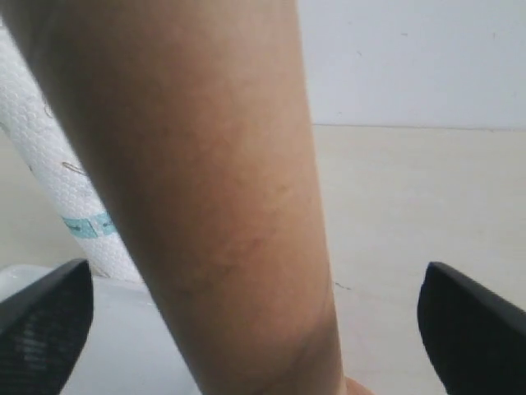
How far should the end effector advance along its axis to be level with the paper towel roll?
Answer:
16.6 cm
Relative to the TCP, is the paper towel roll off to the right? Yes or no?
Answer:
No
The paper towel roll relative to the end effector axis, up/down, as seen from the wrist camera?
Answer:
Up 1.3 cm
